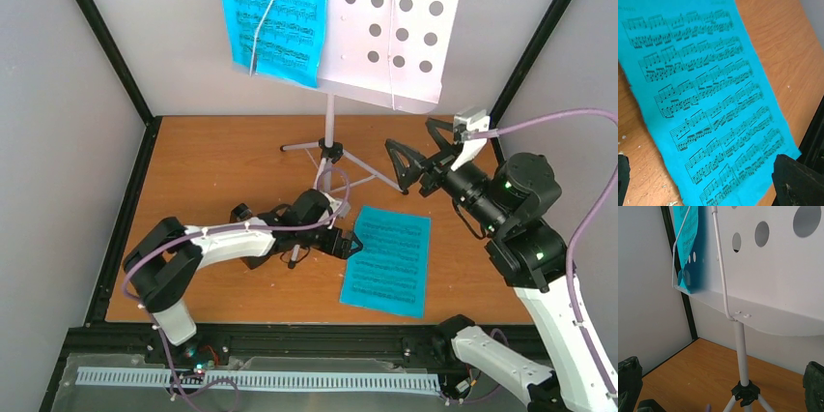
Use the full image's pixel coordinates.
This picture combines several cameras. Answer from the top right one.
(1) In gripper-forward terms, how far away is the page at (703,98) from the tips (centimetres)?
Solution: 11.6 cm more.
